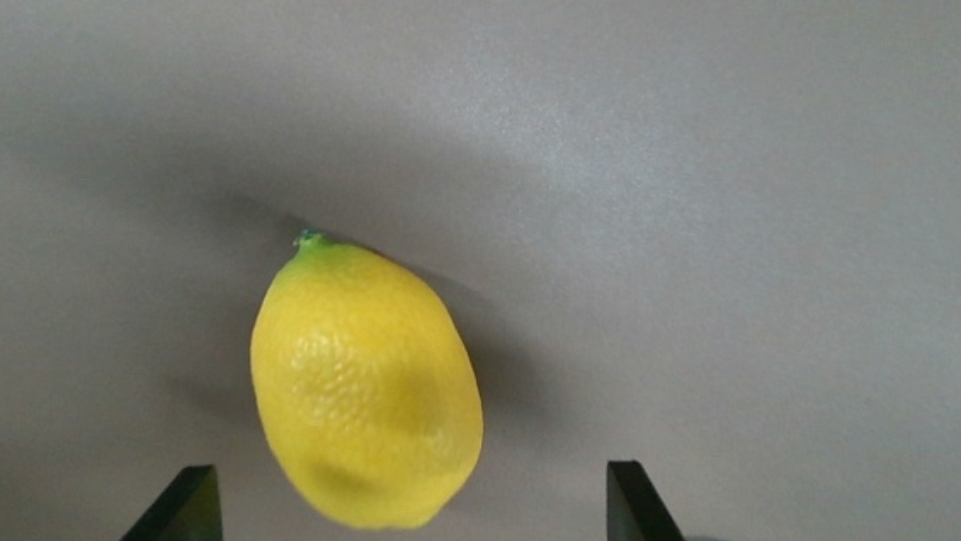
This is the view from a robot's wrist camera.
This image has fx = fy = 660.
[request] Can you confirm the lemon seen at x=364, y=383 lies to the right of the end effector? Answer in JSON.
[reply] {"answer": false}
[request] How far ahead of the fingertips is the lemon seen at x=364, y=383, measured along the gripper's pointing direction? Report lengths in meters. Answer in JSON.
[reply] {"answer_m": 0.015}
